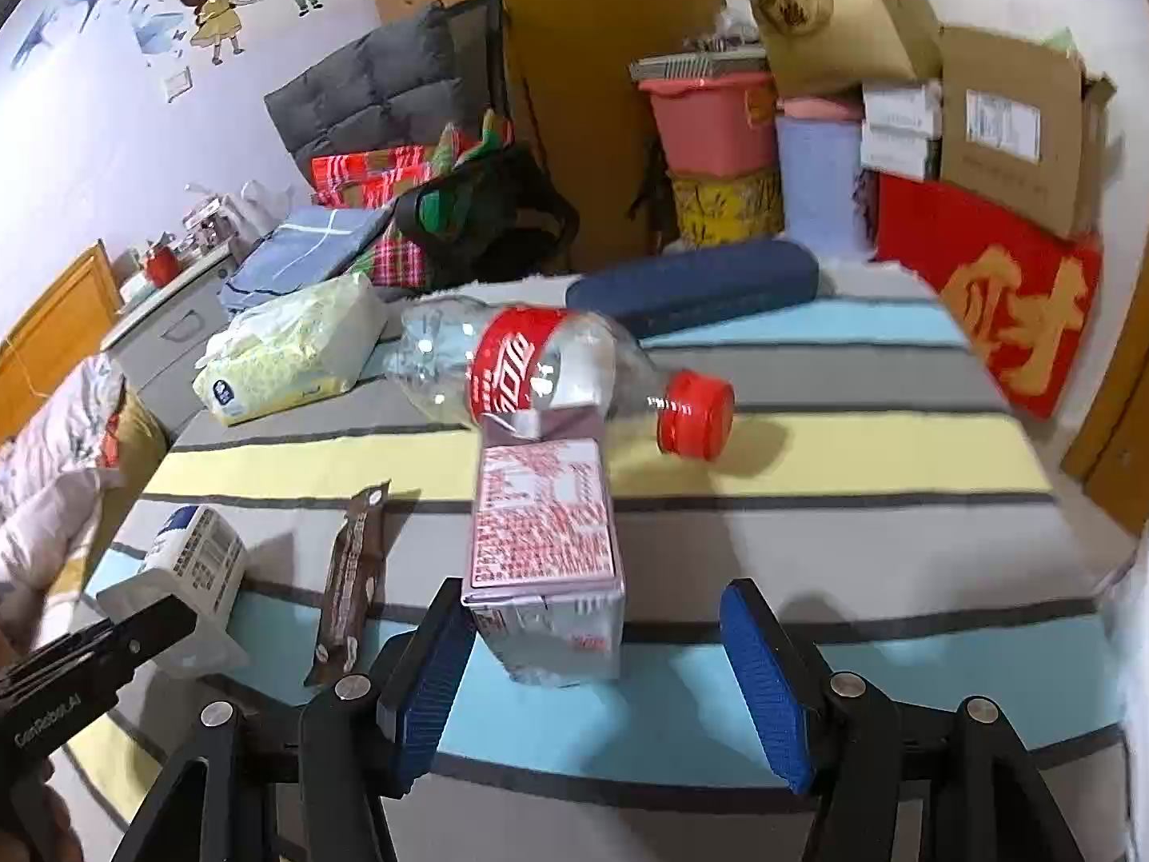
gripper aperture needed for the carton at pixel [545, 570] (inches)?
1.3 inches or so.

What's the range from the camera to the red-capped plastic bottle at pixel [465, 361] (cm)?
About 18.6 centimetres.

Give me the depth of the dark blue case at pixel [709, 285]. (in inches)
Looks like 10.0 inches.

